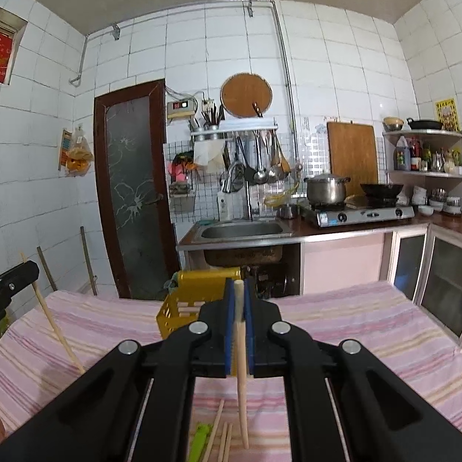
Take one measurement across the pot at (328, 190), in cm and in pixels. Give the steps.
True size ≈ 17.6 cm
Edges: (326, 173), (326, 204)
Size in pixels = 204 − 173 = 31 px
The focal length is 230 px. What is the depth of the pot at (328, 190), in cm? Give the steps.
Distance from the camera = focal length × true size ÷ size in pixels = 230 × 17.6 ÷ 31 = 130.6 cm
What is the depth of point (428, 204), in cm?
144.1
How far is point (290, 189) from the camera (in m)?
1.59
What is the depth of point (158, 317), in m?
0.30
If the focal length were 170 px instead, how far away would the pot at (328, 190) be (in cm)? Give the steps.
Distance from the camera = focal length × true size ÷ size in pixels = 170 × 17.6 ÷ 31 = 96.5 cm
